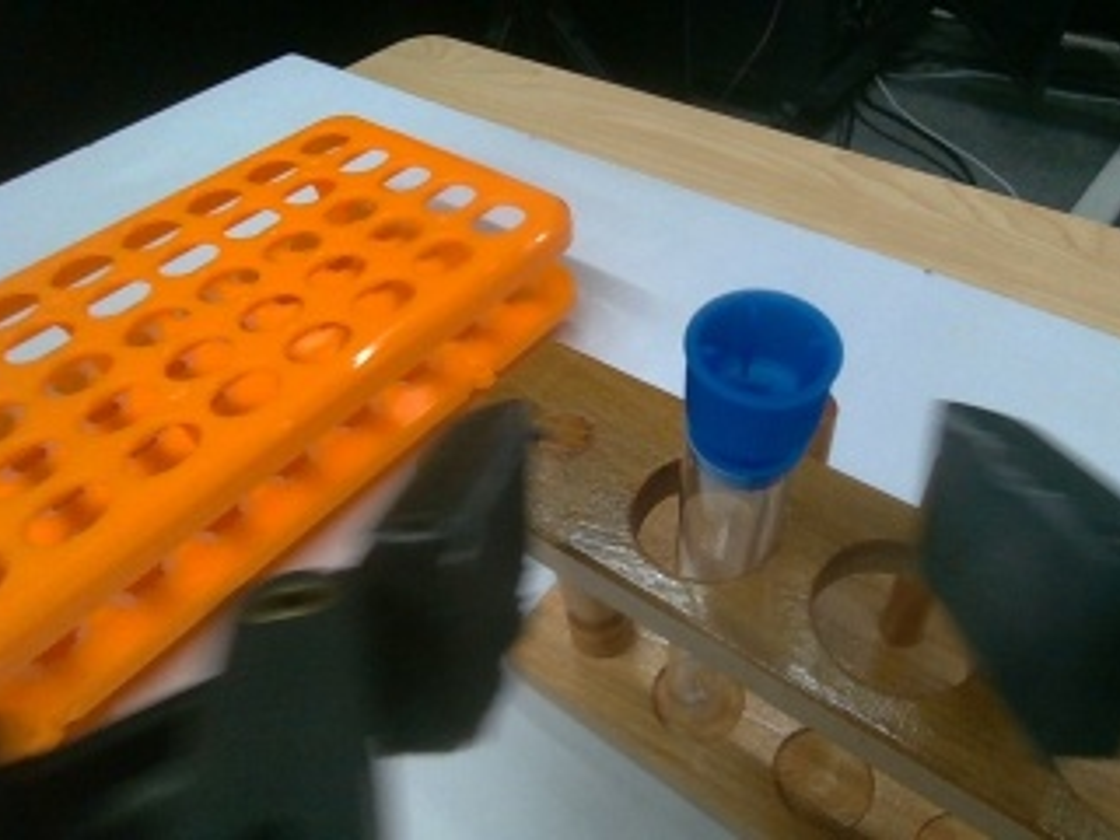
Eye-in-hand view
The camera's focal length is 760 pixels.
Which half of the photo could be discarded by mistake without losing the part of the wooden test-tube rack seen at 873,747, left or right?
left

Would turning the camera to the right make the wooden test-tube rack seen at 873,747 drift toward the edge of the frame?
no

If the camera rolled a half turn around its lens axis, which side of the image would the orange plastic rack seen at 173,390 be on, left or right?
right

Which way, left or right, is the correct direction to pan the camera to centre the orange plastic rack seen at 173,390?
left

